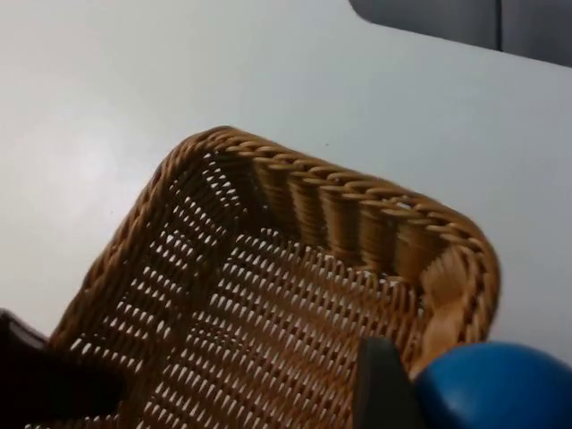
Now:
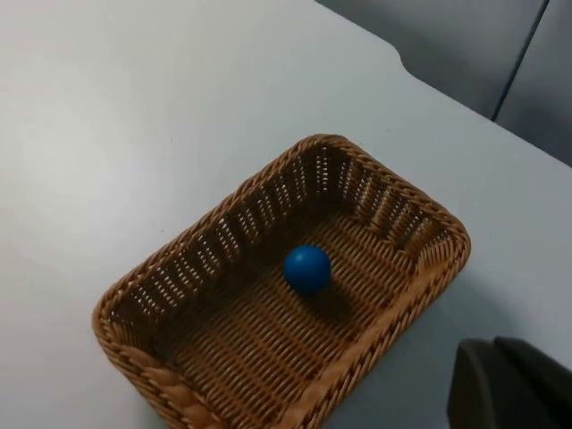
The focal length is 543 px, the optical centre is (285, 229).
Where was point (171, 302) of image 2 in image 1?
out of view
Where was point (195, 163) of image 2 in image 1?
hidden
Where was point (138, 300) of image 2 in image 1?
out of view
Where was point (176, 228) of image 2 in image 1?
hidden
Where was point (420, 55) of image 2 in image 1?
out of view
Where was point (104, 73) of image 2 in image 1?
[31, 152]
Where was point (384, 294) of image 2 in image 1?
hidden
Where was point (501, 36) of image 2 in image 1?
out of view
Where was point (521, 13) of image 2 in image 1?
out of view
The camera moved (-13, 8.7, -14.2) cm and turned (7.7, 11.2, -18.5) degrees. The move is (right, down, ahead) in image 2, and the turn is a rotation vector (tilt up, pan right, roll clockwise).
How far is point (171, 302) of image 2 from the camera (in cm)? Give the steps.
In image 1: out of view, so can't triangulate
Depth by eye ≈ 49.5 cm
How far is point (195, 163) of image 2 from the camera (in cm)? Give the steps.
In image 1: hidden, so can't triangulate
Depth by eye ≈ 61.2 cm
